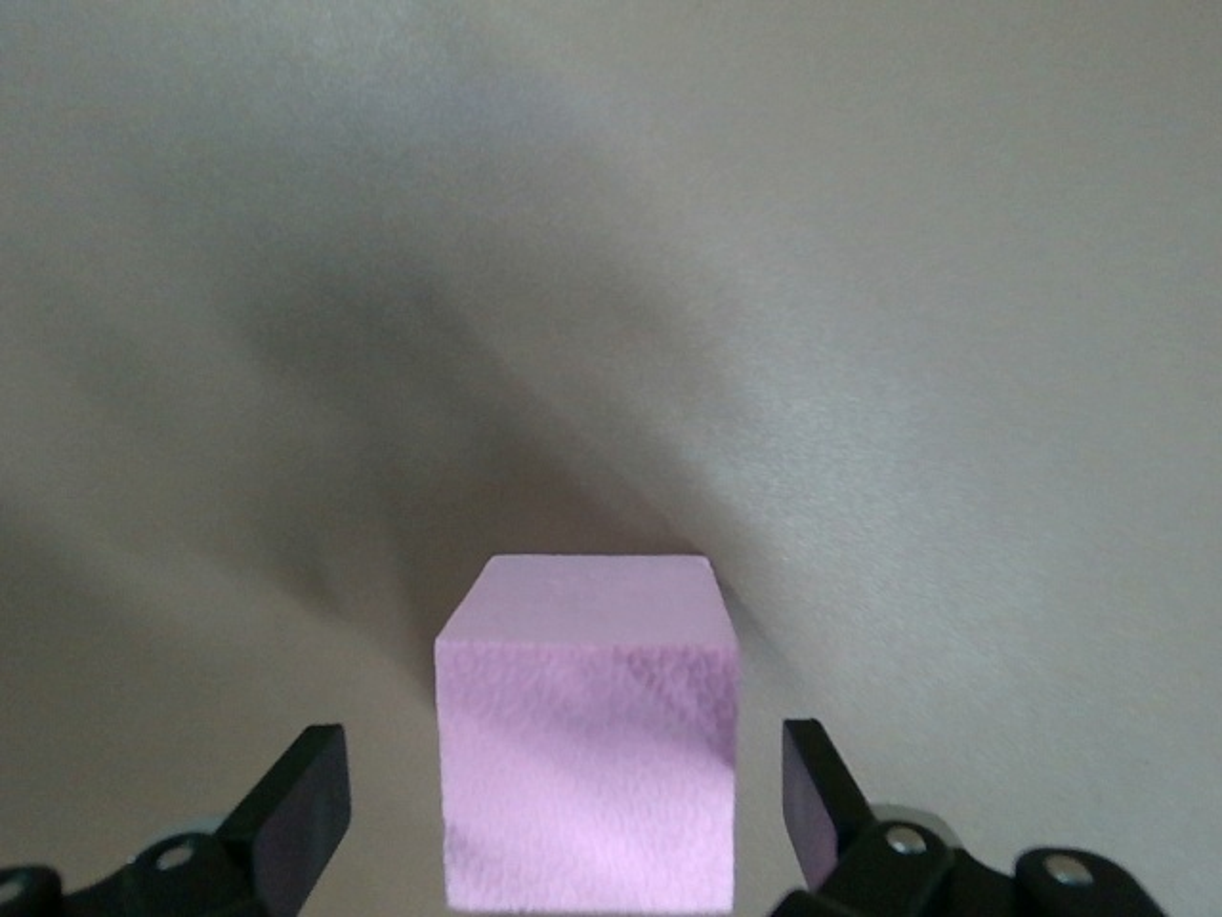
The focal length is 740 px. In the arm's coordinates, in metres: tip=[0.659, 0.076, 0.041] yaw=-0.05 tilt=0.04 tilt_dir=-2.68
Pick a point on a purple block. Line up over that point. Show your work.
Purple block: pixel (587, 669)
Spot straight below the gripper: (567, 730)
Error right in the picture ≈ 0.006 m
Error up in the picture ≈ 0.025 m
Picture right, in the arm's axes = (cos(yaw), sin(yaw)) = (cos(-0.05), sin(-0.05)) = (0.999, -0.050)
Picture up, in the arm's axes = (-sin(yaw), cos(yaw)) = (0.050, 0.999)
Move = error right × picture right + error up × picture up = 0.006 × (0.999, -0.050) + 0.025 × (0.050, 0.999) = (0.007, 0.025) m
Goal = tip + move = (0.659, 0.076) + (0.007, 0.025) = (0.666, 0.101) m
Distance to move = √(0.007² + 0.025²) = 0.026 m
Lined up before moving (within 0.02 m)? 0.026 ≥ 0.02, so no
